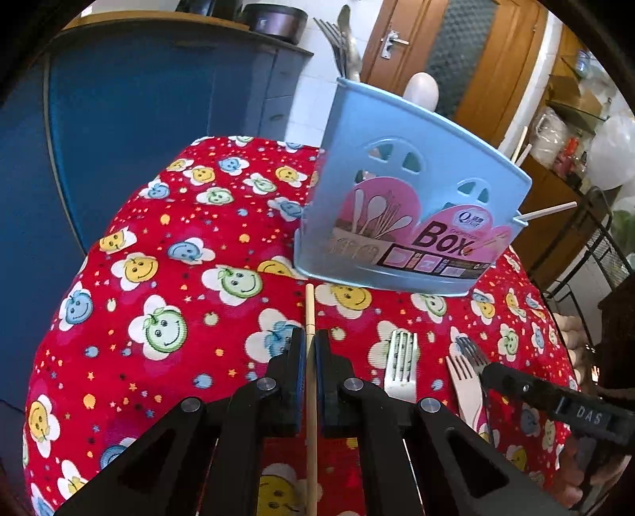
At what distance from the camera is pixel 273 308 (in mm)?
145

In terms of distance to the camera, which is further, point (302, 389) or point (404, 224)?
point (404, 224)

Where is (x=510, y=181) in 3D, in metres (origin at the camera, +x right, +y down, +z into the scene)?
(0.133, -0.061, 0.117)

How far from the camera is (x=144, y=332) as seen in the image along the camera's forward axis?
4.57 inches

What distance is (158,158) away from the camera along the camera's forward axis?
452mm

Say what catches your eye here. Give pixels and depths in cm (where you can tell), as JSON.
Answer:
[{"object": "light blue utensil box", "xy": [413, 206], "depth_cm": 13.8}, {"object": "black wire rack", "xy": [587, 246]}, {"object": "blue cabinet", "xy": [139, 119], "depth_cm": 32.8}, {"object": "red smiley tablecloth", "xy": [167, 278], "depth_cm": 14.1}, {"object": "wooden chopstick", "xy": [310, 314]}, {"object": "wooden door", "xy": [449, 60]}]

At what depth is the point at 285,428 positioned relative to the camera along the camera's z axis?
2.60 inches

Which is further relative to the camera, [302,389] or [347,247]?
[347,247]

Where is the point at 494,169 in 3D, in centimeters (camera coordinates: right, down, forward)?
(11.3, -6.4, 11.2)

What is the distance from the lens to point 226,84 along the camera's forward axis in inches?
21.09

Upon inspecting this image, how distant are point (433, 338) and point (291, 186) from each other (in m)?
0.22

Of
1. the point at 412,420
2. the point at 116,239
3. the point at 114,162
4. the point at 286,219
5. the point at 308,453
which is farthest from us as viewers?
the point at 114,162

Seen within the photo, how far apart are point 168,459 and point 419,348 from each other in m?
0.16

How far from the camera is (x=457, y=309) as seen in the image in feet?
0.61

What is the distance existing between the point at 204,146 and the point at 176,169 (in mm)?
74

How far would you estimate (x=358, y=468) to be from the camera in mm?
98

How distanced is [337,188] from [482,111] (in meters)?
1.40

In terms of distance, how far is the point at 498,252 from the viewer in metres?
0.18
